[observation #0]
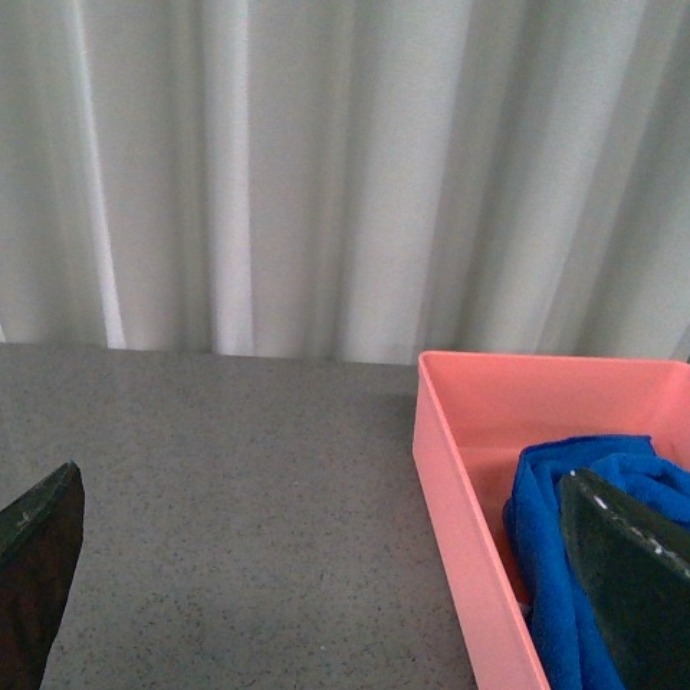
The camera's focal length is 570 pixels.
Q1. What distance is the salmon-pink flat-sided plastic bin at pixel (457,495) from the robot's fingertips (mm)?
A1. 319 mm.

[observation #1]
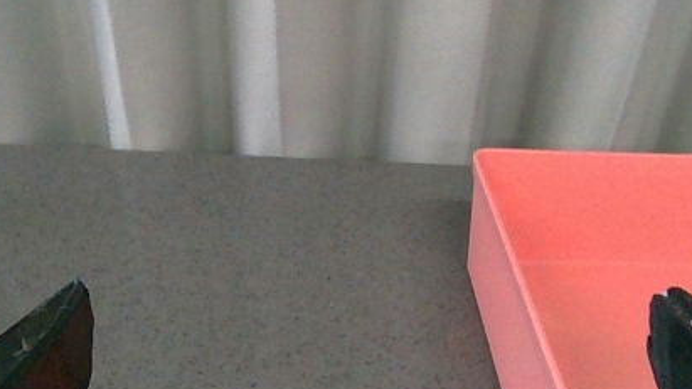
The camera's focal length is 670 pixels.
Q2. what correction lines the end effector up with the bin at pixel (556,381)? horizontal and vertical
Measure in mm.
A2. Right by 109 mm; down by 176 mm.

